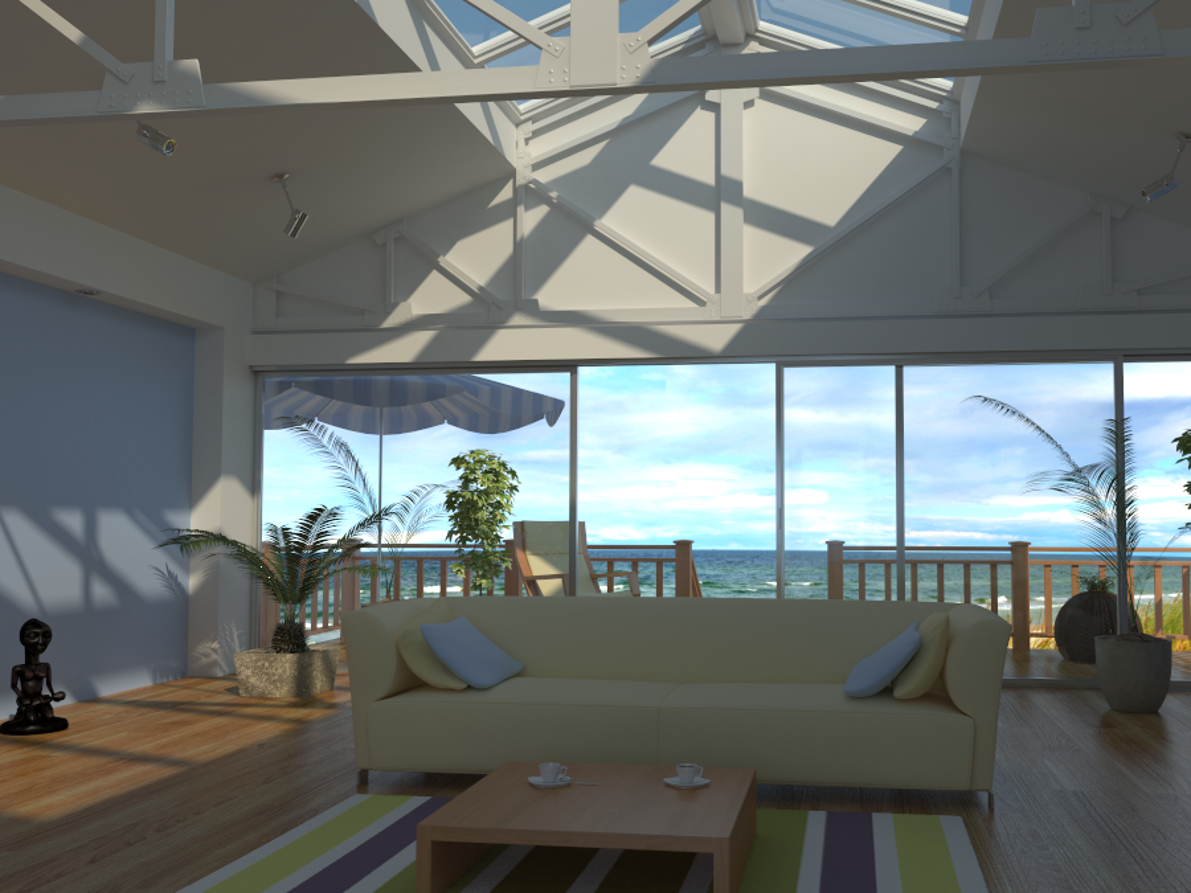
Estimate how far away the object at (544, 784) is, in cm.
344.6
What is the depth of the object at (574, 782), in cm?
343.4
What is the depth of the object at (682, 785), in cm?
344.0
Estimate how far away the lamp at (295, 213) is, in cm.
648.9
